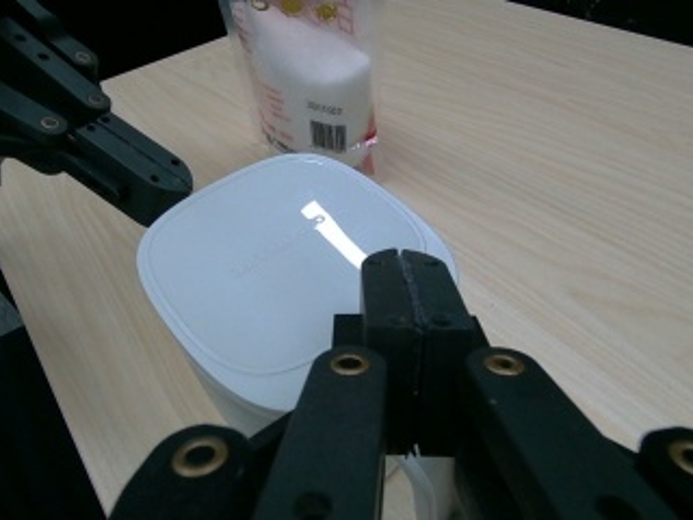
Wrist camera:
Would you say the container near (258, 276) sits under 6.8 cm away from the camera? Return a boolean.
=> False
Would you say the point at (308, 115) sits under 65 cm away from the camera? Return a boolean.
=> True
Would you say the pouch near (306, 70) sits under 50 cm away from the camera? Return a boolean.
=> True
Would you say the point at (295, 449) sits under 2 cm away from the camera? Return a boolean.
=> False
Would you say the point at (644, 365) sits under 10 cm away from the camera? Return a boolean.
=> False
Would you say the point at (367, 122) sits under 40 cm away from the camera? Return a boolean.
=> True
